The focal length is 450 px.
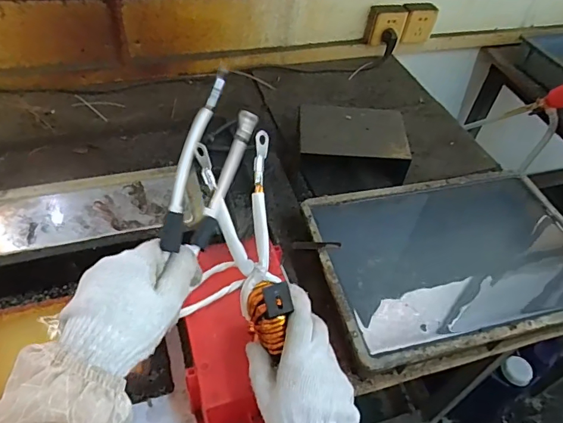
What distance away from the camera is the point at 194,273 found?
1.230 ft

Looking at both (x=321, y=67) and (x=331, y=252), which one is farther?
(x=321, y=67)

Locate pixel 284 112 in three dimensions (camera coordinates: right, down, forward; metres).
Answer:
(0.007, -0.224, 1.021)

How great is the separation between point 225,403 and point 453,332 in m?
0.319

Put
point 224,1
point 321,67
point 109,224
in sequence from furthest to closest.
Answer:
point 321,67 → point 224,1 → point 109,224

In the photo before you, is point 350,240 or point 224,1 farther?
point 224,1

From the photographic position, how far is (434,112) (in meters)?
1.056

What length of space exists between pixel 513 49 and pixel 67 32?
44.83 inches

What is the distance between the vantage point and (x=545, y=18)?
4.346ft

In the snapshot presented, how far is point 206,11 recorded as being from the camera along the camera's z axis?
1008 millimetres

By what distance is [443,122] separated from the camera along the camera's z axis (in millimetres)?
1026

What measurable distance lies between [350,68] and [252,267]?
83.8 centimetres

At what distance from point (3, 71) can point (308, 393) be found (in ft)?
3.202

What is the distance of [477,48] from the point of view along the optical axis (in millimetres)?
1310

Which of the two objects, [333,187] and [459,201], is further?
[333,187]

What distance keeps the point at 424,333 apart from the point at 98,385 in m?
0.447

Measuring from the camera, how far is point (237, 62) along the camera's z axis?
3.626 ft

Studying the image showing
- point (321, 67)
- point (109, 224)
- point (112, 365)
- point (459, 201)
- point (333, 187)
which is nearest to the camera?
point (112, 365)

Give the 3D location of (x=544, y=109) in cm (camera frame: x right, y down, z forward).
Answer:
(64.0, -24.8, 109.8)

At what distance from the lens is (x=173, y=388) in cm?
57.5

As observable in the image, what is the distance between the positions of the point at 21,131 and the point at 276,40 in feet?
2.000

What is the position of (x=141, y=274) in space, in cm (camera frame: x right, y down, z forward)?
(-10.3, 4.7, 33.2)

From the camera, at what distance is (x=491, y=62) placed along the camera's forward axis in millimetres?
1316
